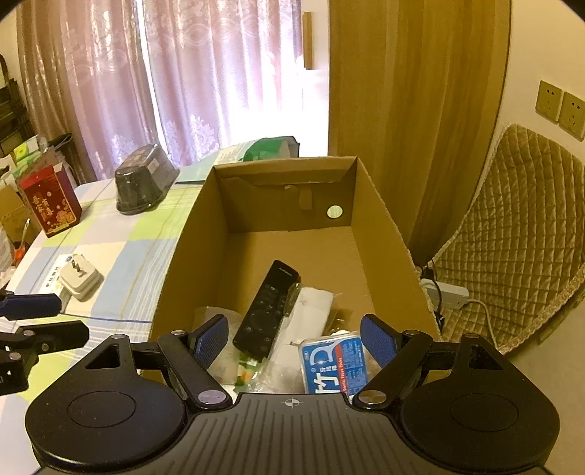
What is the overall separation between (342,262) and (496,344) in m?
0.47

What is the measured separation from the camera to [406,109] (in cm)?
56.1

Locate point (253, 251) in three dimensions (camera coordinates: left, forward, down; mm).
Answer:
(58, 419, -2)

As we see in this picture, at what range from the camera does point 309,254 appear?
0.41 meters

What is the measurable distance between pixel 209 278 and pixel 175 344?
0.850 feet

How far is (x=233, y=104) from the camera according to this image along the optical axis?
1.28 meters

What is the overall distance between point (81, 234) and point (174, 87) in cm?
111.0

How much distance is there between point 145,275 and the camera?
1.293ft

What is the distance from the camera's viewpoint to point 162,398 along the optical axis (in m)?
0.05

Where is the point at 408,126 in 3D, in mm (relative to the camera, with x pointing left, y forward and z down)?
(-296, 595, -319)

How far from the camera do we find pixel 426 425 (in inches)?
1.69

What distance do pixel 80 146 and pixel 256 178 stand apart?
169.5 cm

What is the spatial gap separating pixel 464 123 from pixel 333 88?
0.38m

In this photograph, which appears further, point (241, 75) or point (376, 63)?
point (241, 75)

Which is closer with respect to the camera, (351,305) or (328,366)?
(328,366)

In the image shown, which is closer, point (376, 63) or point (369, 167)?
point (376, 63)

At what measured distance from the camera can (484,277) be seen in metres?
0.59

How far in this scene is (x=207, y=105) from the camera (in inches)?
50.37

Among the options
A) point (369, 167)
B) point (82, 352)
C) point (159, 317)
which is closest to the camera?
point (159, 317)

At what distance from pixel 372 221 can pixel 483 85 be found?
1.966 ft

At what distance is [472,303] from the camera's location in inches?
25.29

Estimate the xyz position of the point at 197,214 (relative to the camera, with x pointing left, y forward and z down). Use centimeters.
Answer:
(11.0, 30.8, -4.5)

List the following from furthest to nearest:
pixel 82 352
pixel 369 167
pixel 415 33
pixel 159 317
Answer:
pixel 369 167, pixel 415 33, pixel 82 352, pixel 159 317
